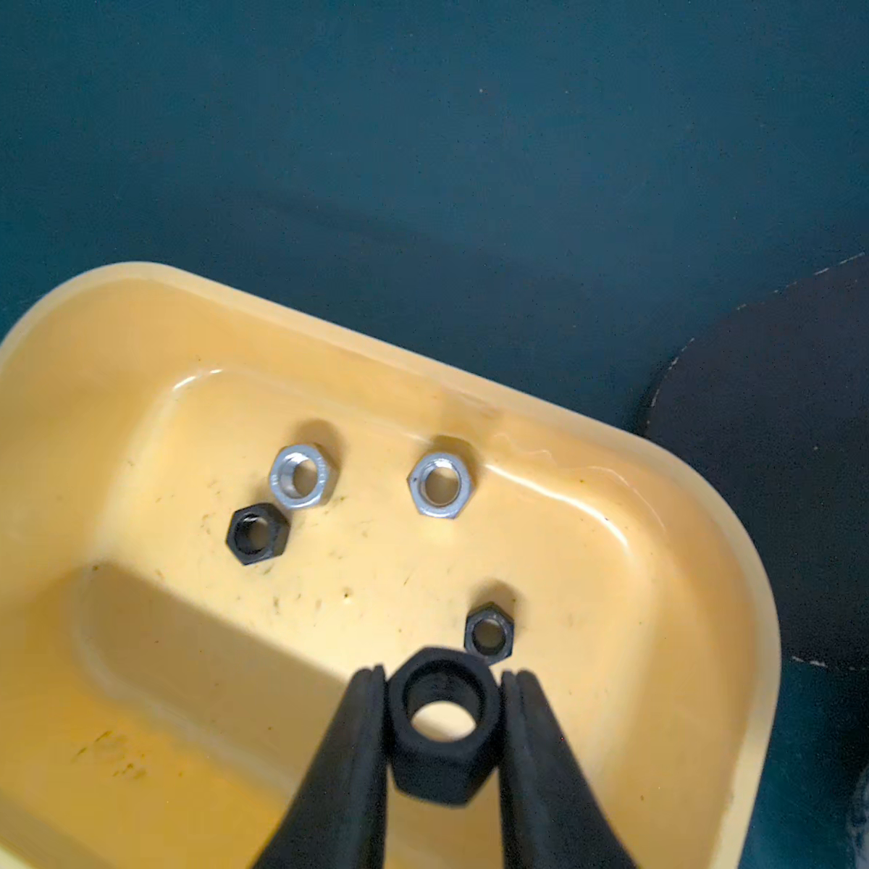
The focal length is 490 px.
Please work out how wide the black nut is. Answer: 17 mm.
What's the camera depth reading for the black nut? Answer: 78 mm.
